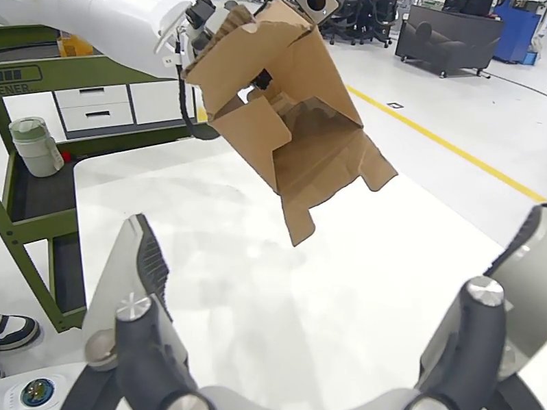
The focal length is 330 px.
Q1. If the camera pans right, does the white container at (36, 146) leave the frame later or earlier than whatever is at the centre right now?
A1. earlier

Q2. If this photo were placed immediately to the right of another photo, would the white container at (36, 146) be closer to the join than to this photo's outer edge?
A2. yes

